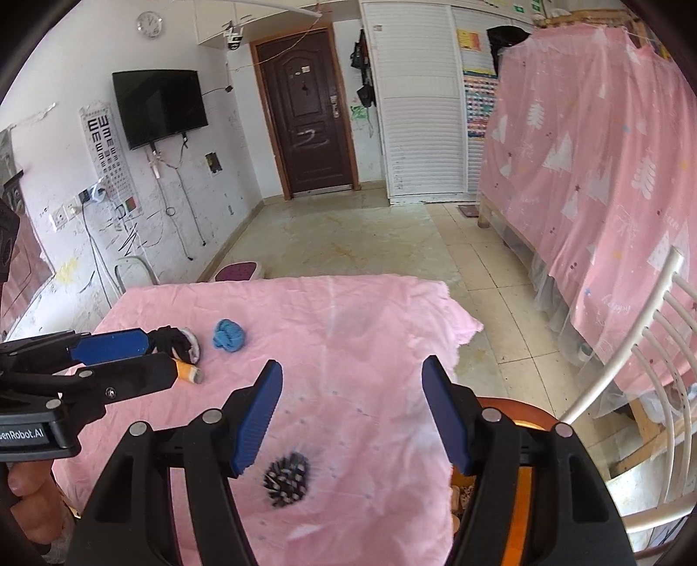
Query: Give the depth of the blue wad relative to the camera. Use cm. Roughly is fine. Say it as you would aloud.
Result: twenty-five centimetres
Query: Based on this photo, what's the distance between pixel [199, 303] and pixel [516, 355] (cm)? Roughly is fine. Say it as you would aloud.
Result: one hundred twenty centimetres
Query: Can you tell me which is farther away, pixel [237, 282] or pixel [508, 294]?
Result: pixel [508, 294]
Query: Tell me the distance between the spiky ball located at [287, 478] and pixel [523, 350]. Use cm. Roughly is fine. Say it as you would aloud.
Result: one hundred twenty-two centimetres
